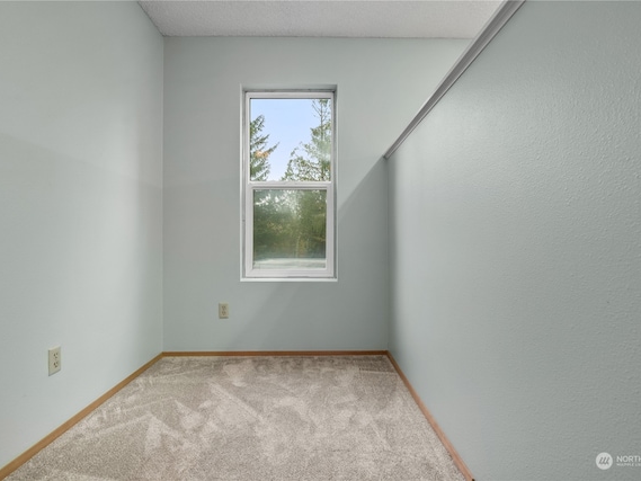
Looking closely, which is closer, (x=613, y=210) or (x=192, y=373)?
(x=613, y=210)

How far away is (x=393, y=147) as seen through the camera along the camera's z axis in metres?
2.14

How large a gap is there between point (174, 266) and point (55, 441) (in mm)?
1229

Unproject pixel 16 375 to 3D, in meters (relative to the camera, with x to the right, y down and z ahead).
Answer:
(-1.11, 0.49, 1.19)

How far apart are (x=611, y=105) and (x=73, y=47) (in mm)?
1983

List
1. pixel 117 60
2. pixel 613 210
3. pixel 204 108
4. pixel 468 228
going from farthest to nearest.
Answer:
pixel 204 108 > pixel 117 60 > pixel 468 228 > pixel 613 210

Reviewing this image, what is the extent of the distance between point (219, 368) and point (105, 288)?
857 mm

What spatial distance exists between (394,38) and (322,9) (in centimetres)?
61

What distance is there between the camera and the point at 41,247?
1.31 m

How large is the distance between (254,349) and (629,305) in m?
2.22

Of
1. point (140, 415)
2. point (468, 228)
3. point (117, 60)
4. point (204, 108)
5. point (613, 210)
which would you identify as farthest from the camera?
point (204, 108)

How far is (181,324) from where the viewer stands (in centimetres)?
240

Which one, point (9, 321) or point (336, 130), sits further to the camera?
point (336, 130)

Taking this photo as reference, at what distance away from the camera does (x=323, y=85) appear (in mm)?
2449

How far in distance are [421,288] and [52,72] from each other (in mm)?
1883

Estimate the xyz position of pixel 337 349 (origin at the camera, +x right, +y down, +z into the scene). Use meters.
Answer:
(0.13, 0.80, 2.42)

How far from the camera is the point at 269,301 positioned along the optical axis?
2.41m

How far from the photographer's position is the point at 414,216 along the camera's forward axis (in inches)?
67.7

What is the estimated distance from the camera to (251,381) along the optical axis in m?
1.95

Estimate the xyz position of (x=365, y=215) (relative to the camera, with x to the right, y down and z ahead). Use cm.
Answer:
(34, -18, 244)

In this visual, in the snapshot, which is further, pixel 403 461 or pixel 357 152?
pixel 357 152

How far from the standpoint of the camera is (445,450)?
128 centimetres

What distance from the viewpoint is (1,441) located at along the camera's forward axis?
1134 mm
